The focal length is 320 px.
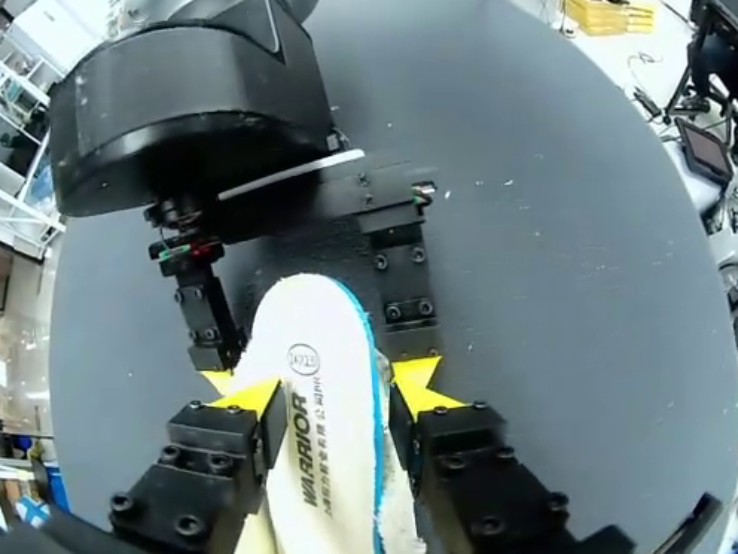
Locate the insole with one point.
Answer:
[323, 516]

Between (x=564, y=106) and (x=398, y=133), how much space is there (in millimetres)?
132

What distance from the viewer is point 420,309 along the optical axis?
0.11 m

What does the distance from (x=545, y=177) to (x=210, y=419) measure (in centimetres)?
20.2

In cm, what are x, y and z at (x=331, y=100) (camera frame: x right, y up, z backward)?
(-2.8, 14.1, -22.2)

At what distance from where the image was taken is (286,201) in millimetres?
100

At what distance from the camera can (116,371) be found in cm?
19.9

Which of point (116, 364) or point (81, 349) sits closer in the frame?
point (116, 364)

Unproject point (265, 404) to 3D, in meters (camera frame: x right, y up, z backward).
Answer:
(-0.031, -0.040, -0.088)

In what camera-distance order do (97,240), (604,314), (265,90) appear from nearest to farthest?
(265,90) < (604,314) < (97,240)

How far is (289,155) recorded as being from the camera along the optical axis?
0.09 meters

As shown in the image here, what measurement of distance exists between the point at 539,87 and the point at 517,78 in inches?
0.76

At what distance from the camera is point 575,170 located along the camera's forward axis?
160 mm

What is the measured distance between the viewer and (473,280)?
0.519 ft

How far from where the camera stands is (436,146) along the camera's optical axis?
18.6 centimetres

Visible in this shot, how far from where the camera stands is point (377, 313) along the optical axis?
165 millimetres

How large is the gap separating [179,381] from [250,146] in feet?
0.61

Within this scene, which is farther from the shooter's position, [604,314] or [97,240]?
[97,240]
